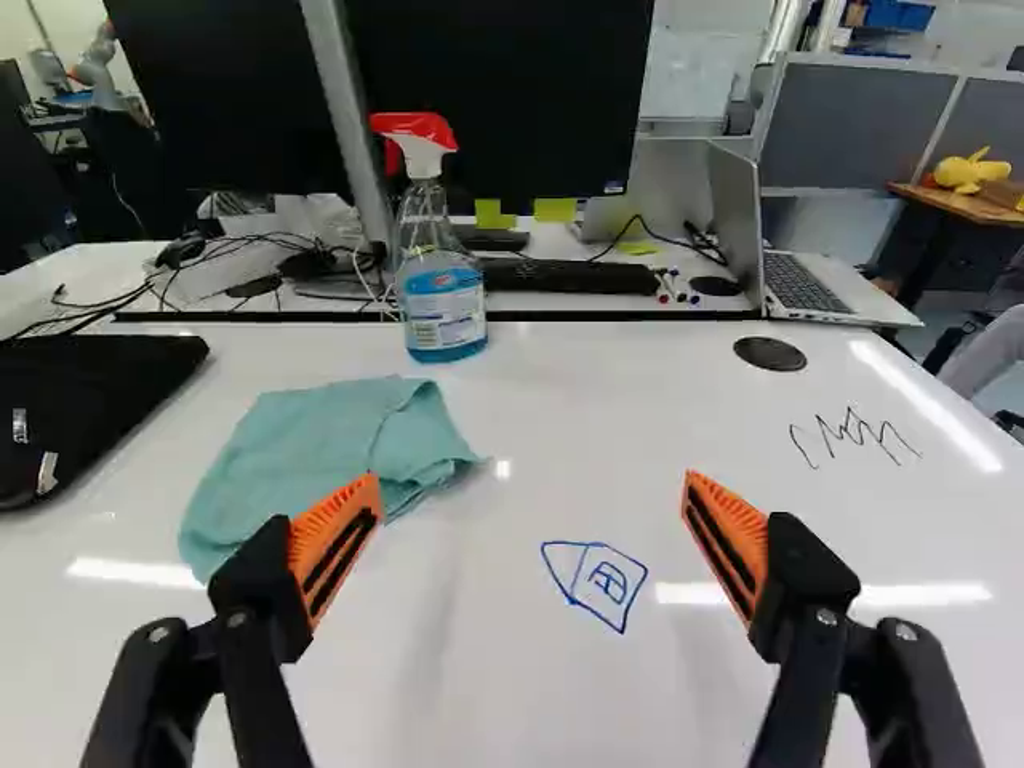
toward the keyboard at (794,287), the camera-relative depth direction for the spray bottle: farther
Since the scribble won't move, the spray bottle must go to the right in the image to meet it.
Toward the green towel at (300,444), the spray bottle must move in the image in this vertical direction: down.
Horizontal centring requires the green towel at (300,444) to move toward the right.
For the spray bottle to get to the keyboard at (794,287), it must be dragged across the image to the right.
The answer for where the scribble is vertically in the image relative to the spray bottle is down.
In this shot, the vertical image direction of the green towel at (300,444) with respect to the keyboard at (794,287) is down.
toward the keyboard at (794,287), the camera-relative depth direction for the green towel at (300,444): farther
